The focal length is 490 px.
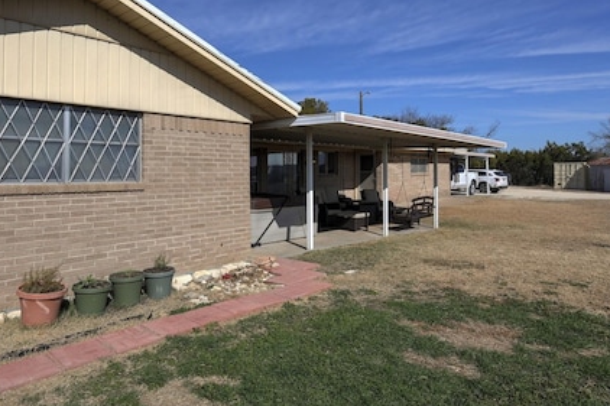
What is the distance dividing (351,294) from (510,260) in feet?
14.1

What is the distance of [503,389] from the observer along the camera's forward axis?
4141 millimetres

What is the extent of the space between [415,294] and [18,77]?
5830 mm

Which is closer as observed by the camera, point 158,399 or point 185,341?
point 158,399

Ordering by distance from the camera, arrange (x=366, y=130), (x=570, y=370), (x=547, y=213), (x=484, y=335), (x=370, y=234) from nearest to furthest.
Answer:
(x=570, y=370), (x=484, y=335), (x=366, y=130), (x=370, y=234), (x=547, y=213)

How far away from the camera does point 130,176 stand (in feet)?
22.1

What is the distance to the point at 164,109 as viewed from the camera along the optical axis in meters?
7.04

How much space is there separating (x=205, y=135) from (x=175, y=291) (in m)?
2.53

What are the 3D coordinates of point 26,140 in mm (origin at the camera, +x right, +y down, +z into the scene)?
(-3277, -726, 5446)

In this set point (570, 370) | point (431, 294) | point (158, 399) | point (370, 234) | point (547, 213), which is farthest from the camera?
point (547, 213)

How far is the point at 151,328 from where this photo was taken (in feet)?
17.4

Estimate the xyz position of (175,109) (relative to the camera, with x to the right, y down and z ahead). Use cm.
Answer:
(-198, -143, 722)

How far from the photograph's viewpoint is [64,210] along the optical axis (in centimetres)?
587

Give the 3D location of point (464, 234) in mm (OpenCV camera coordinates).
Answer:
(4227, 813, 13732)

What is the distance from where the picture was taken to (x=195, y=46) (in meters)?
6.93

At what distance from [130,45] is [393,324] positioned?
4971 millimetres

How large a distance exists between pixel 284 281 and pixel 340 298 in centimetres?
115

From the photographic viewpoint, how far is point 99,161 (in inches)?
247

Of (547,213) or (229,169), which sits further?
(547,213)

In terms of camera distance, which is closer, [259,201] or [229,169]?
[229,169]

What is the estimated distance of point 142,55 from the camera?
6.68 meters

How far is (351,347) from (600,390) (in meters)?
1.99

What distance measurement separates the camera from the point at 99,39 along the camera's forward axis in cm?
609
